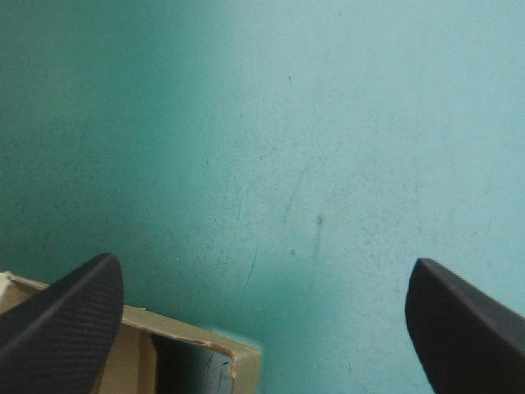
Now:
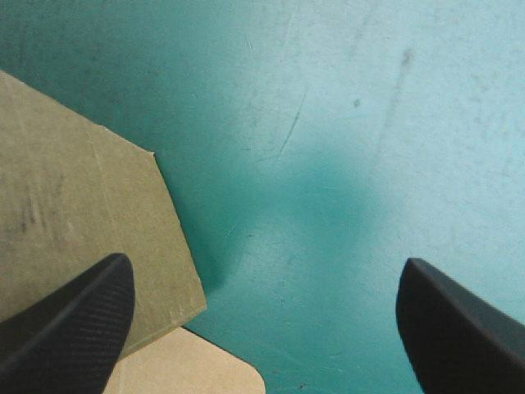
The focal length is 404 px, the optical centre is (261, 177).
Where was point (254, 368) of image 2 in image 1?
out of view
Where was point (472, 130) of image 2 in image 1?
[369, 263]
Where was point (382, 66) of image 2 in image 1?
[305, 226]
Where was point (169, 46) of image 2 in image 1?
[159, 226]
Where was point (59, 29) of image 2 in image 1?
[76, 222]
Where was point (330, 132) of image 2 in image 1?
[277, 274]
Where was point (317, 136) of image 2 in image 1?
[269, 278]
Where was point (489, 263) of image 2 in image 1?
[401, 358]
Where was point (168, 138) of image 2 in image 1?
[160, 292]
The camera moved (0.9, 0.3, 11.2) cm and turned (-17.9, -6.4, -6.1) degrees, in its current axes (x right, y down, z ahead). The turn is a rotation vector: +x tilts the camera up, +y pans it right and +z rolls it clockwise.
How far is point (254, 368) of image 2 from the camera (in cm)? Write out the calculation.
Same point in image 1: out of view, so can't triangulate
Depth by eye ≈ 26.7 cm
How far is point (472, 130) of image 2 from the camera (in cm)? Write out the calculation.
Same point in image 1: (369, 263)
Lens distortion: small
Corrected for the turn = (369, 263) rotated by (17.9, 6.4, 6.1) degrees = (413, 150)
Shift in x = 413 - 472 = -59 px
Pixels from centre = 413 - 261 = 152 px
Depth = (focal length × move right - pixels from centre × move ahead) / shift = (404 × 0.9 - 152 × 11.2) / (-59) = (363.6 - 1702.4) / (-59) = -1338.8 / (-59) = 22.7 cm
